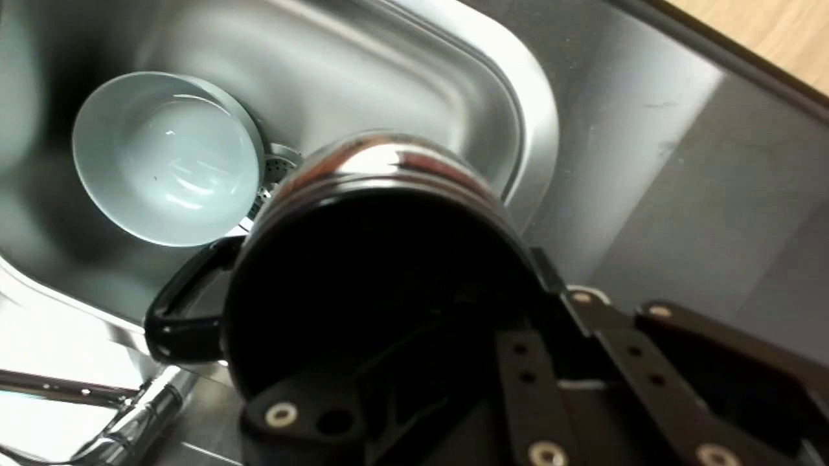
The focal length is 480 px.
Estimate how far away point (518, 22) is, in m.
0.35
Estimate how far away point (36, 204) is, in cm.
47.9
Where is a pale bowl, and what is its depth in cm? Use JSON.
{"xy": [169, 159], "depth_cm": 52.7}
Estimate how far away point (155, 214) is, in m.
0.53
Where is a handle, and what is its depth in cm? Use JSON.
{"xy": [184, 336], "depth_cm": 14.4}
